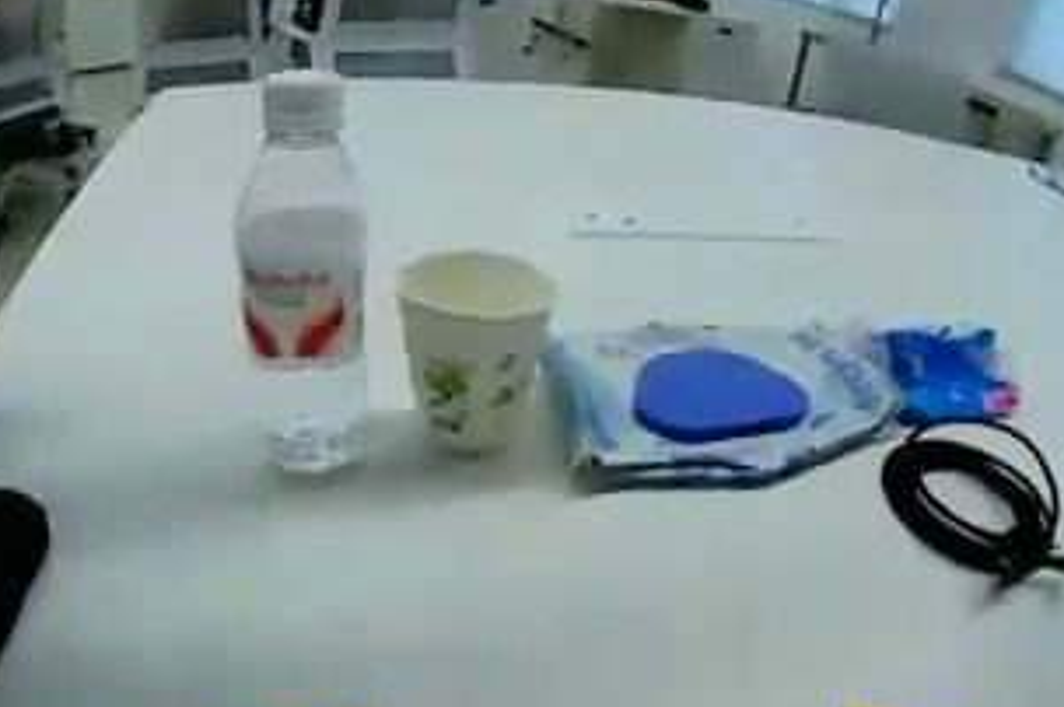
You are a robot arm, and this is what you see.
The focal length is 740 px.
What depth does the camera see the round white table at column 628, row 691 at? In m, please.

Estimated at 0.260 m.

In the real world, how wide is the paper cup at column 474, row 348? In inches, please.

Best guess: 2.4 in.

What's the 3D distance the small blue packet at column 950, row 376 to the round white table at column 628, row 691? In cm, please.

Close to 35.7 cm.

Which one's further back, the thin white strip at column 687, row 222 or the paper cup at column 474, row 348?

The thin white strip, I'd say.

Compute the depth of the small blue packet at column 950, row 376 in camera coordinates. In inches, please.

Its depth is about 19.5 in.

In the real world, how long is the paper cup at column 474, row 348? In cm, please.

Roughly 10.0 cm at its longest.

